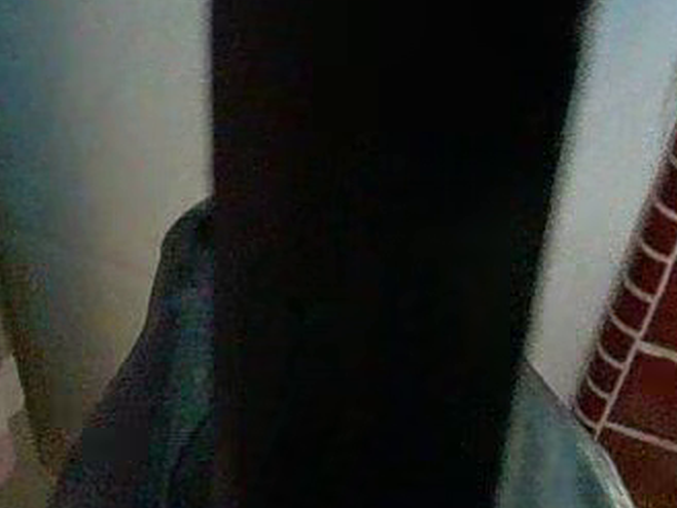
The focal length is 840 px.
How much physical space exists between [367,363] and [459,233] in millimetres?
11

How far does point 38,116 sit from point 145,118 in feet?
0.251

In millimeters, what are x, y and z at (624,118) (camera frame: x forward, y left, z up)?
(313, -102, 49)

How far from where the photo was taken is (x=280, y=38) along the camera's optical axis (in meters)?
0.054

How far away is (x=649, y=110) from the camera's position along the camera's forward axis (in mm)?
308

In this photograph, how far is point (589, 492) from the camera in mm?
65

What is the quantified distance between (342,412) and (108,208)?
0.430 m

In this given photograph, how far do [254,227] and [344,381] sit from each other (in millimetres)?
13

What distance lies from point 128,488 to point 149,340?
0.017 meters

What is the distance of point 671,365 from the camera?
35.9 cm

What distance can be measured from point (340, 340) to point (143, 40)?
0.360 metres

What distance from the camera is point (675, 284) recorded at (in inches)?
13.32

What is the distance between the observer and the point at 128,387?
73 millimetres

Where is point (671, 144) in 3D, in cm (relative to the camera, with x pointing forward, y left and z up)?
(31.0, -11.7, 3.9)

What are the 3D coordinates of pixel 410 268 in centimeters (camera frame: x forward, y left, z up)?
(5.8, -0.5, -0.1)

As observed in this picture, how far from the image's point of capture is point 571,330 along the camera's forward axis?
1.230 ft

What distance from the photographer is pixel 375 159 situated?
0.056m

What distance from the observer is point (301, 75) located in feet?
0.180
